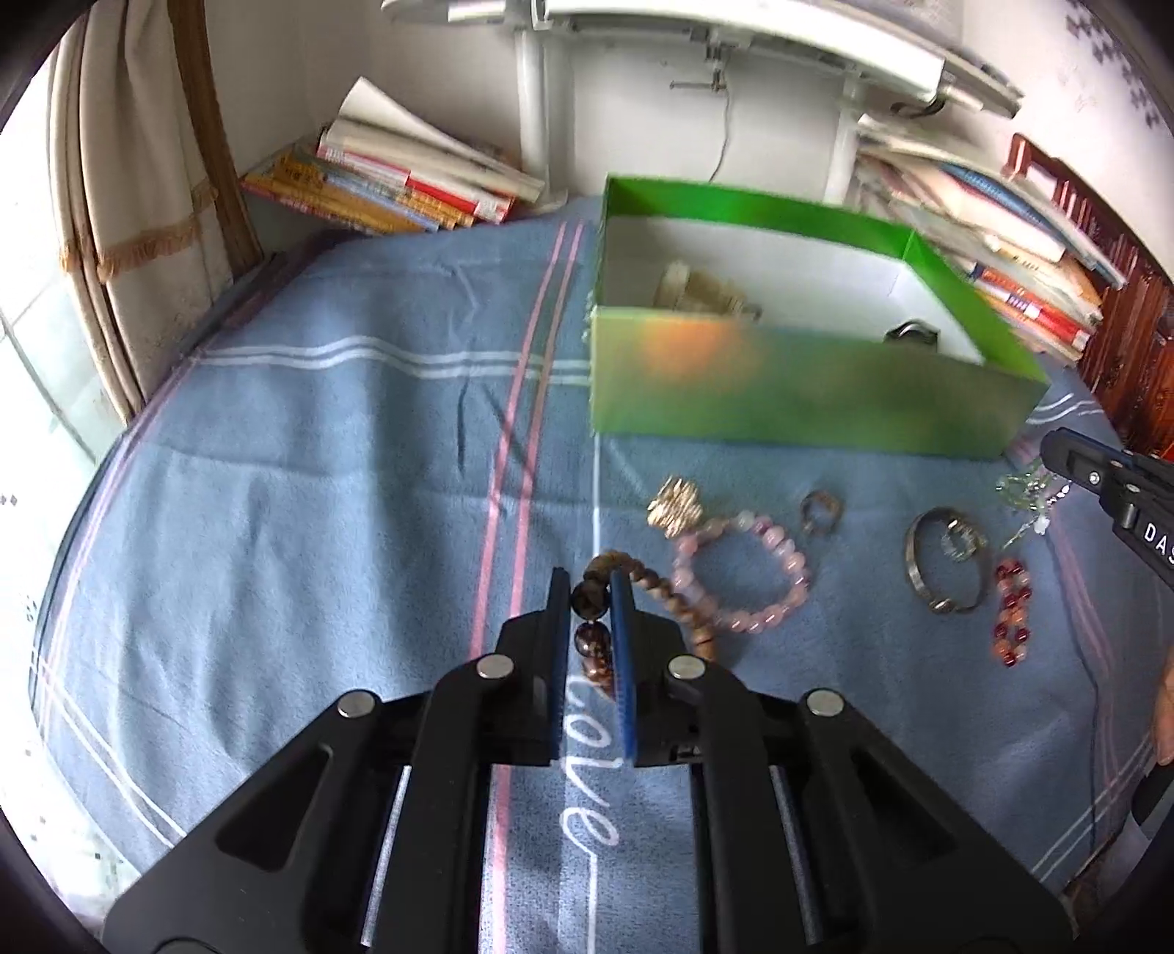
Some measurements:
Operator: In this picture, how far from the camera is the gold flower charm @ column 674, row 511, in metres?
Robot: 0.183 m
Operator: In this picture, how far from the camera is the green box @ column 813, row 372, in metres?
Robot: 0.177 m
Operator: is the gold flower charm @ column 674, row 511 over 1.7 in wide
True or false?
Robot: false
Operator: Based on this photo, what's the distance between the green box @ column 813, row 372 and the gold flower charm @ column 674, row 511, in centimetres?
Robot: 8.7 cm
